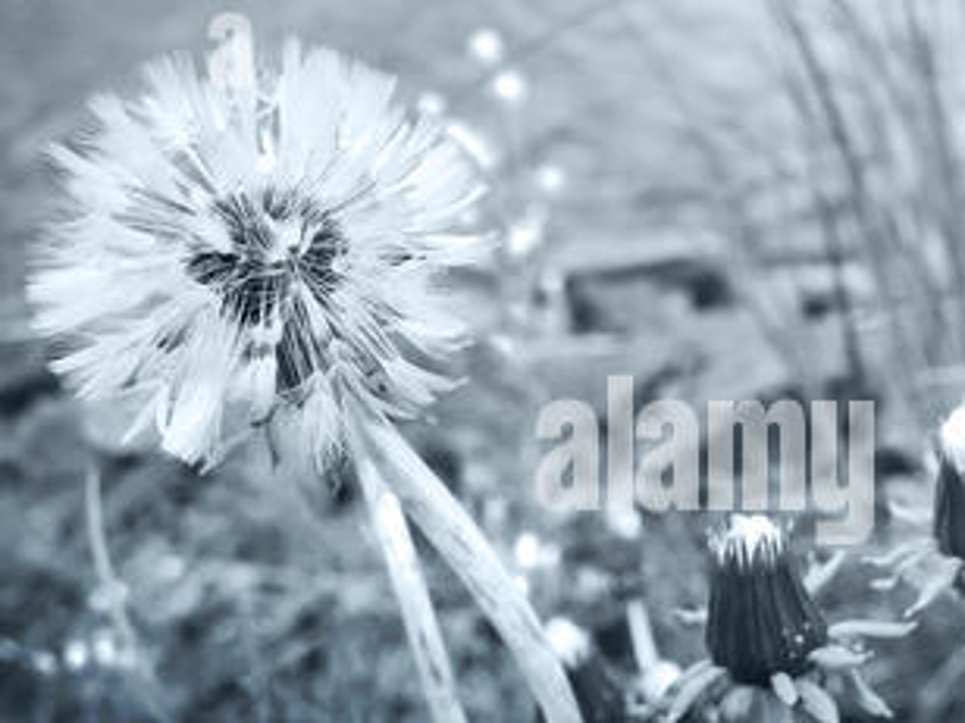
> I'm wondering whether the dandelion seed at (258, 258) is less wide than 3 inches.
yes
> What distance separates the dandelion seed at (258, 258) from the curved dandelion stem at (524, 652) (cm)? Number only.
4.6
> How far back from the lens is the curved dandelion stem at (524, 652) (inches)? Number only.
9.1
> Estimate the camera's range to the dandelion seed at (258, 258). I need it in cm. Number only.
23.0
